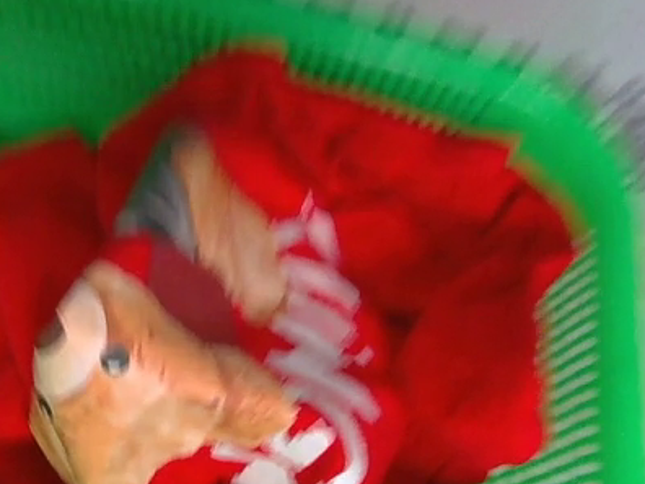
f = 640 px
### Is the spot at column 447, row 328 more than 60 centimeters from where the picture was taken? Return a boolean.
False

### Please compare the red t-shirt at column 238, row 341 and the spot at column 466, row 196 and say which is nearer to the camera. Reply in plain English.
In the comparison between the red t-shirt at column 238, row 341 and the spot at column 466, row 196, the closer to the camera is the red t-shirt at column 238, row 341.

